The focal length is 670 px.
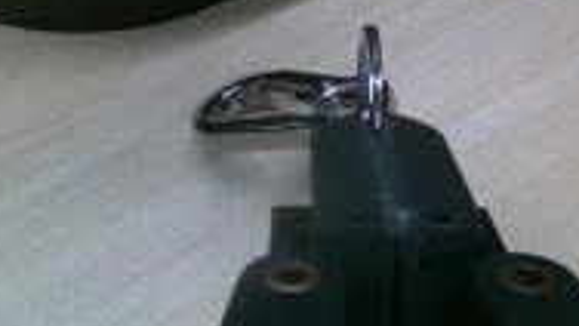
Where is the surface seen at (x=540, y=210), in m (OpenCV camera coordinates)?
(0.058, 0.011, 0.152)

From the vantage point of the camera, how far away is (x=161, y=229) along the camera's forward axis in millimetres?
147

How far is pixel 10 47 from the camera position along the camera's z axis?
0.525ft

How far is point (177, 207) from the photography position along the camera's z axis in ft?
0.489

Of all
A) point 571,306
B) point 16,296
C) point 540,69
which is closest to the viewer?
point 571,306

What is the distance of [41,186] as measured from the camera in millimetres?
149

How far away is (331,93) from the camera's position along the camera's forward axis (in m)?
0.131

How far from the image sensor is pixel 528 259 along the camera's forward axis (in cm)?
7.6

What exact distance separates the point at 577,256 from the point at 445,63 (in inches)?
2.15

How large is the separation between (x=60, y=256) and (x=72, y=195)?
0.045 feet

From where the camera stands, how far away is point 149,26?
0.163 meters

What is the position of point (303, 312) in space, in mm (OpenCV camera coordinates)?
(1, 15, 69)

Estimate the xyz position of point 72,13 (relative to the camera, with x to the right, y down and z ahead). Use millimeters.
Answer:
(-50, -34, 153)

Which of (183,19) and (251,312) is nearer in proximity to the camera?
(251,312)

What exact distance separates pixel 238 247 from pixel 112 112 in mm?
43

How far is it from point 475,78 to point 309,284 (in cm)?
10.4

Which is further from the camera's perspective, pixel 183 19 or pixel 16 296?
pixel 183 19

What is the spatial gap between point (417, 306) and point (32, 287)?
9.3 cm

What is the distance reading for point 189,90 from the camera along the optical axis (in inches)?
6.22

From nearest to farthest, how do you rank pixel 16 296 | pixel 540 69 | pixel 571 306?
pixel 571 306, pixel 16 296, pixel 540 69

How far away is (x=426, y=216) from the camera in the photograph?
8.3 cm

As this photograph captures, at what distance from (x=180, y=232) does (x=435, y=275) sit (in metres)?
0.078

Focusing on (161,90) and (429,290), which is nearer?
(429,290)
